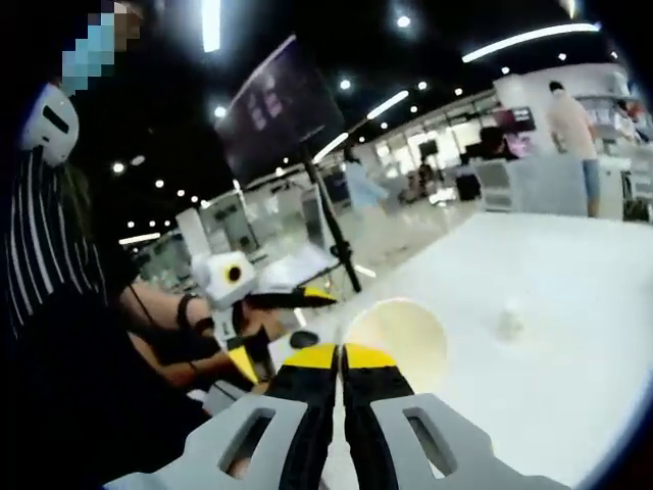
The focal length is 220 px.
[request] Camera-to-spot at pixel x=505, y=287 range?
[reply] about 17.4 inches
[request] Depth of the spot at pixel x=476, y=379 from the viewer?
[reply] about 10.7 inches
[request] Of the spot at pixel x=290, y=86 and the spot at pixel x=473, y=227, which lies nearer to the camera?
[reply] the spot at pixel x=290, y=86
[request] Out of the spot at pixel x=329, y=178 and the spot at pixel x=446, y=106, which one is the farther away?
[reply] the spot at pixel x=329, y=178
[request] How far is the spot at pixel x=351, y=276 from where the picture was taken?
[reply] about 34.2 inches
[request] I need the actual distance from the spot at pixel x=505, y=287 to the spot at pixel x=290, y=86, not the on-screen one.
[reply] about 31.7 inches
[request] Could you work out the distance between the spot at pixel x=329, y=178 and the spot at pixel x=476, y=379?
[reply] about 247.4 inches
[request] Can you measure the spot at pixel x=473, y=227 to the spot at pixel x=446, y=106?
[reply] about 210.9 inches
